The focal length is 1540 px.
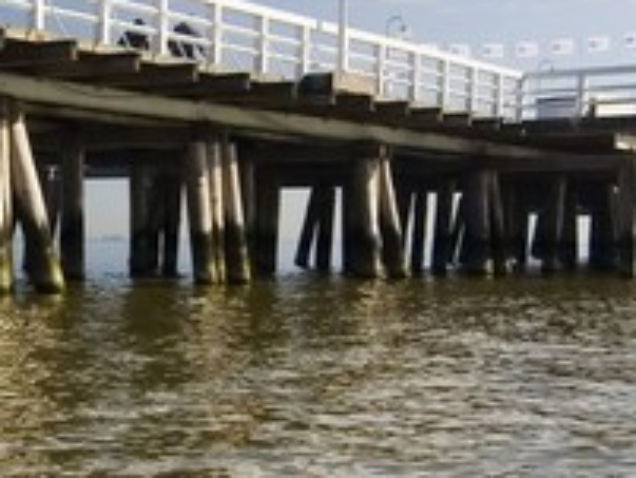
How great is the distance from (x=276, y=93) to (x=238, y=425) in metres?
17.3

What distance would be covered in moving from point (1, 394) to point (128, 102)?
50.3 feet

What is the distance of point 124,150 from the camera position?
1363 inches

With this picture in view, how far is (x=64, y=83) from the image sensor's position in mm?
25006

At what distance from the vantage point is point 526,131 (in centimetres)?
3874

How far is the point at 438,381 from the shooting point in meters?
14.5

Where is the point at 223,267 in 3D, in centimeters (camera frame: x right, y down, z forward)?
(-182, 55, 2970)

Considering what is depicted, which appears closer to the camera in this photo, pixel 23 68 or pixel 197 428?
pixel 197 428

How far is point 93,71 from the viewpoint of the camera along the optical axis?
22929mm

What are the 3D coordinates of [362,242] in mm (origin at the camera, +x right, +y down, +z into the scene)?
(899, 52, 34856)

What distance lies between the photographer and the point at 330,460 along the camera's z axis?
9644 millimetres

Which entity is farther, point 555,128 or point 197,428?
point 555,128

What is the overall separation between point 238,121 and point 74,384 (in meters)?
17.6

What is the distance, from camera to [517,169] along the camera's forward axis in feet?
141

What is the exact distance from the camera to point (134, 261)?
1439 inches

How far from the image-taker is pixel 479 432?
1131 centimetres

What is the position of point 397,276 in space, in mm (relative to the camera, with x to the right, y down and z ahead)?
(1766, 869, 37724)

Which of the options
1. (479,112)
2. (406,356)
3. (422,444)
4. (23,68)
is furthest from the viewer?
(479,112)

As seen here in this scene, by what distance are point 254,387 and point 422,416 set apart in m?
1.72

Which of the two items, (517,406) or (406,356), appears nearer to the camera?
(517,406)

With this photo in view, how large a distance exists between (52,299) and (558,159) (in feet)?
69.3

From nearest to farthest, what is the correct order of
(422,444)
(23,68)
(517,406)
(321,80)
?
(422,444)
(517,406)
(23,68)
(321,80)

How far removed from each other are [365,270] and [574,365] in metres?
17.9
